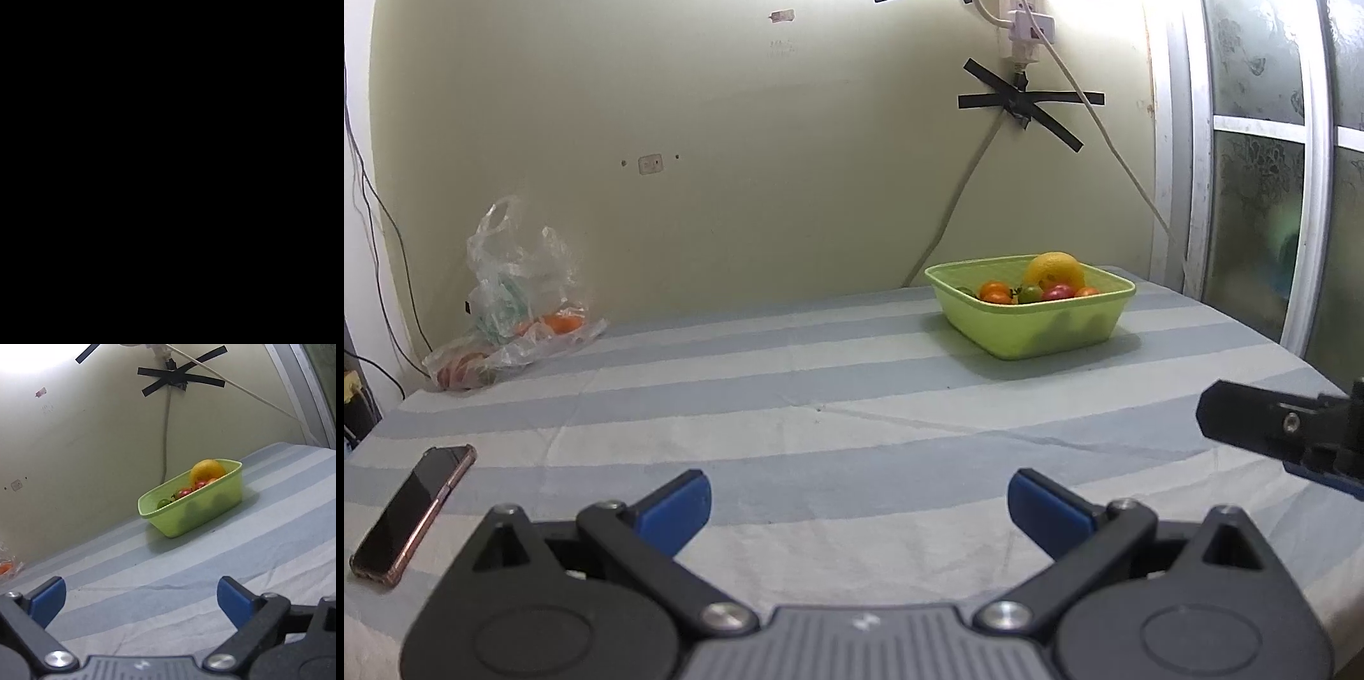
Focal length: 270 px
Looking at the spot at pixel [7, 530] and the spot at pixel [127, 625], what sits nearer the lens is the spot at pixel [127, 625].
Measured from the camera, the spot at pixel [227, 451] is 68 centimeters away.
When the spot at pixel [97, 568] and the spot at pixel [292, 443] are compared by distance to the camera, the closer is the spot at pixel [97, 568].
Of the spot at pixel [68, 462] and the spot at pixel [261, 485], the one in front from the camera's view is the spot at pixel [261, 485].
